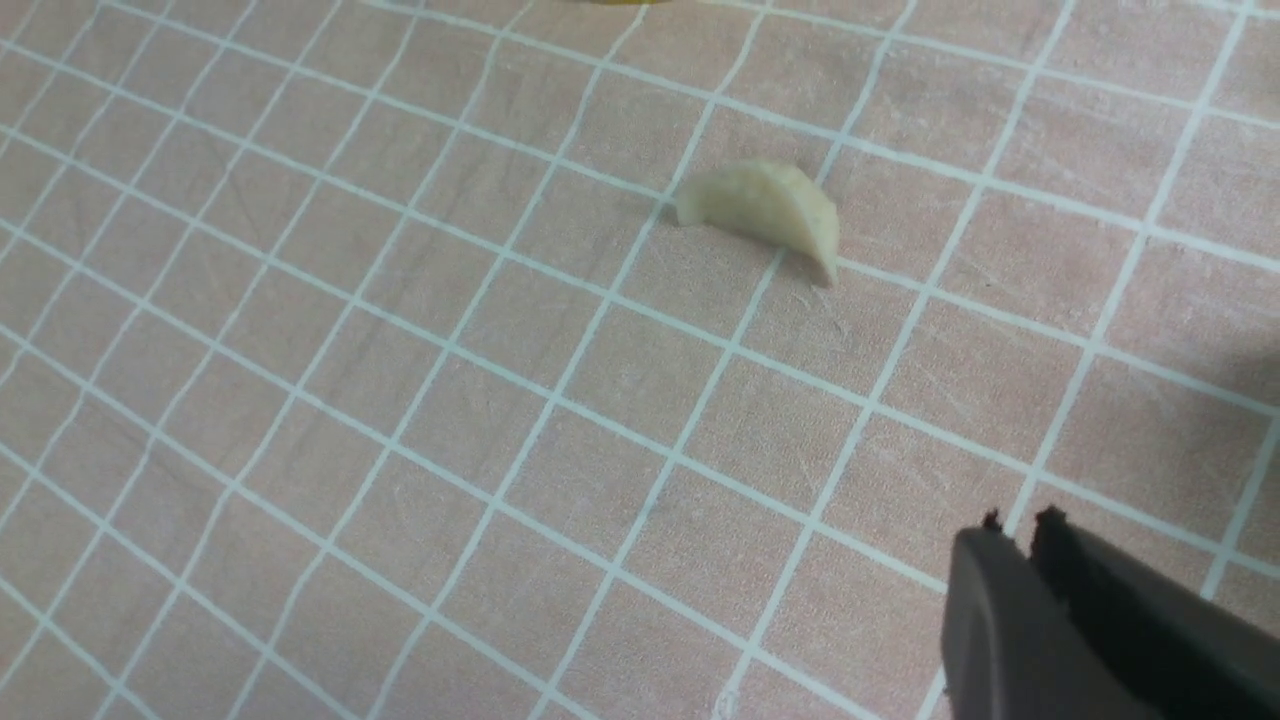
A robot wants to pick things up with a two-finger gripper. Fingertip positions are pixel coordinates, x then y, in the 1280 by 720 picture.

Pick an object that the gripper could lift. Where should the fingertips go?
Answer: [[737, 257], [798, 151]]

